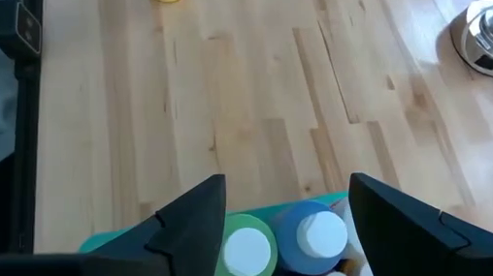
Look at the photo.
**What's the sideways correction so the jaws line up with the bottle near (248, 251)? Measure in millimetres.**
Lining my fingers up with the bottle near (248, 251) takes a sideways move of 20 millimetres left.

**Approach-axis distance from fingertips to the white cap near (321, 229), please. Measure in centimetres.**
The approach-axis offset between the TCP and the white cap near (321, 229) is 6.4 centimetres.

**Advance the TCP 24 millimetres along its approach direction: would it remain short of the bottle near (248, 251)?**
yep

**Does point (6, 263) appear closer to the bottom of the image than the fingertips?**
Yep.

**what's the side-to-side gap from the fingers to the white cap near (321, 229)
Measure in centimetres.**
The lateral move that lines the hand up with the white cap near (321, 229) is 2.4 centimetres right.

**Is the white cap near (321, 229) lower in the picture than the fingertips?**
Yep.

